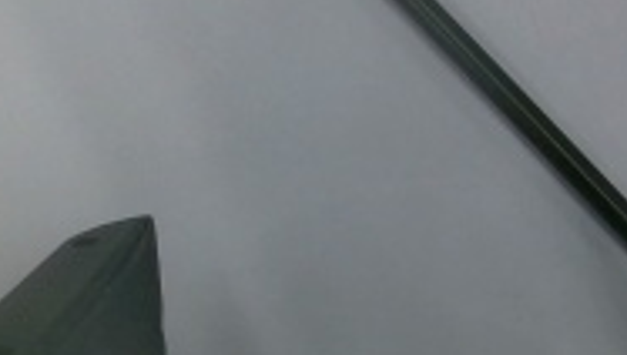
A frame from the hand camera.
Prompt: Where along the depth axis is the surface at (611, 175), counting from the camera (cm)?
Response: 14.0 cm.

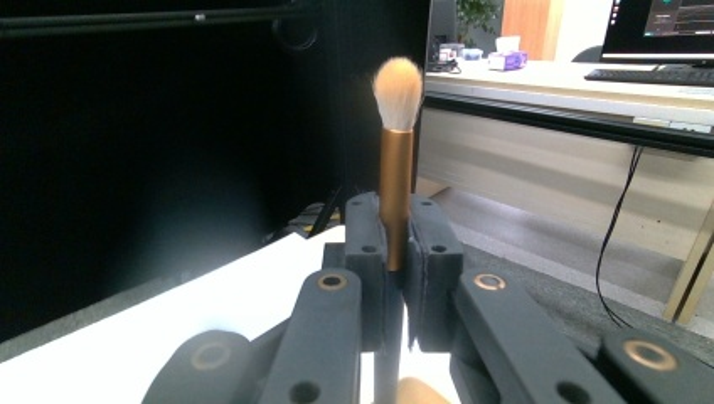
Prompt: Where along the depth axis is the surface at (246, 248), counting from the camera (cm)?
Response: 148.0 cm.

